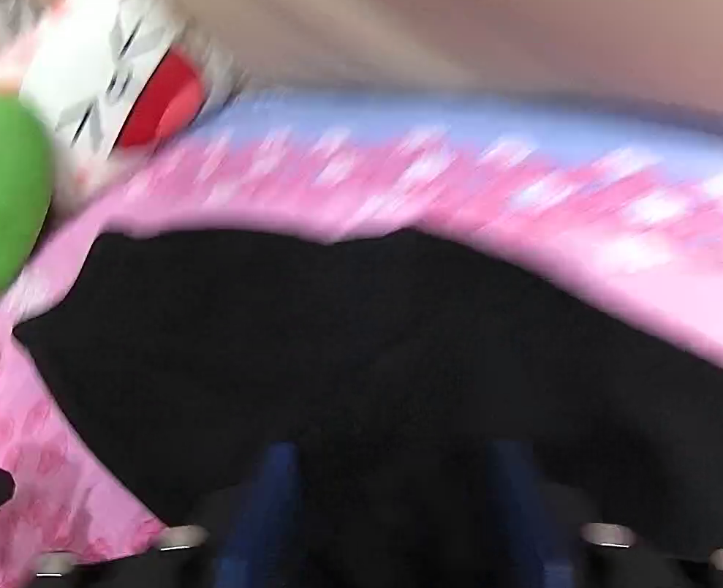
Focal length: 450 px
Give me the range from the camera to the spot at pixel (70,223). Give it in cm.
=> The spot at pixel (70,223) sits about 61.1 cm away.
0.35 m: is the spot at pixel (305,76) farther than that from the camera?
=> Yes
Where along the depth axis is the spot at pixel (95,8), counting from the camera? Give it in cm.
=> It's roughly 50.7 cm from the lens.
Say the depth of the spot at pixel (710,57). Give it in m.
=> It's about 0.223 m away.
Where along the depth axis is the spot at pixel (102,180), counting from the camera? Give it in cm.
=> It's 61.3 cm away.
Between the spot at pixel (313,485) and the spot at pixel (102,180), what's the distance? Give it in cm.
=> ~63.2 cm
